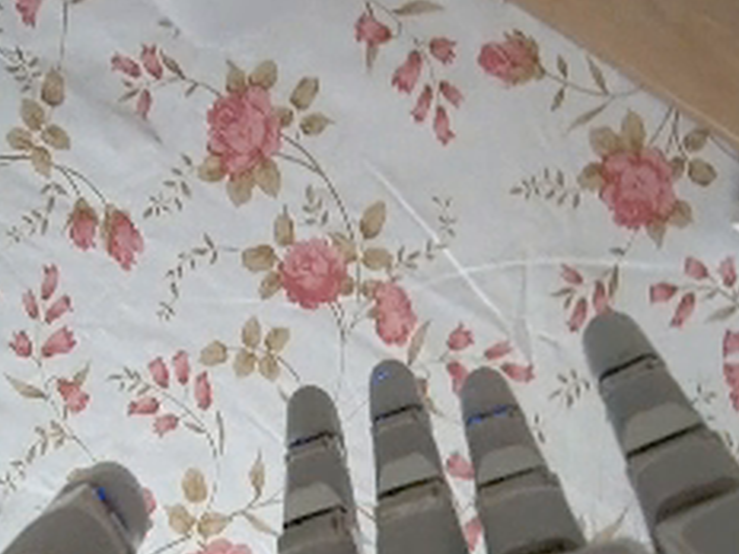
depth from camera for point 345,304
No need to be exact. Roughly 54 centimeters.
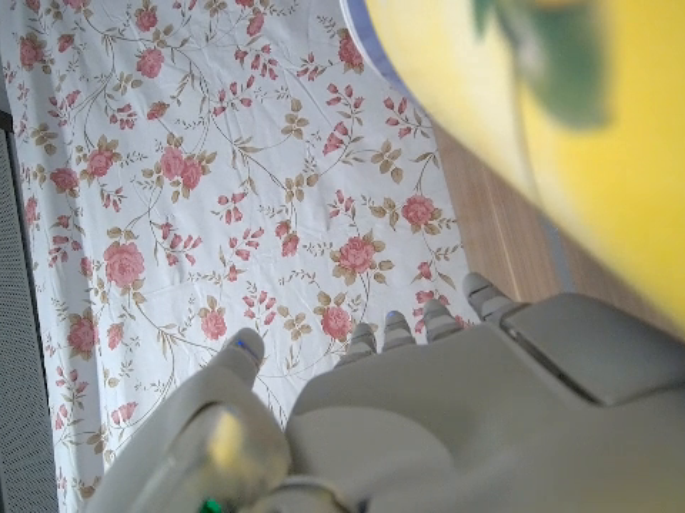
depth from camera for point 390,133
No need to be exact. Roughly 54 centimeters.
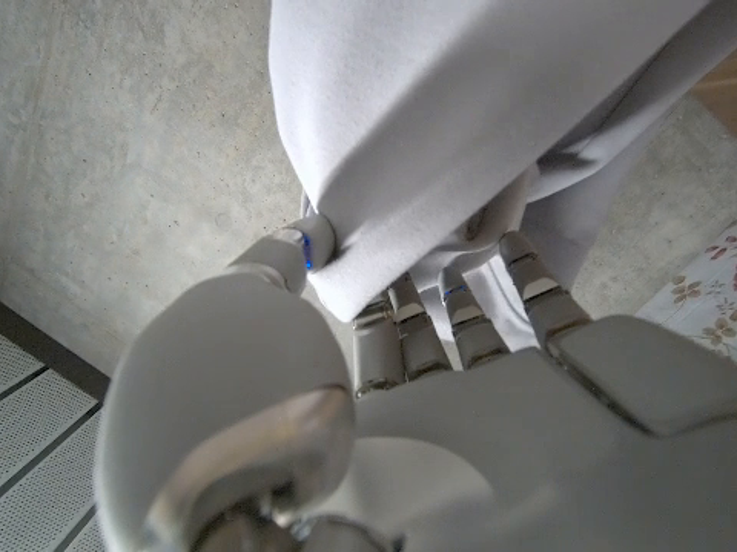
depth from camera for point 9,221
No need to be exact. Roughly 97 centimeters.
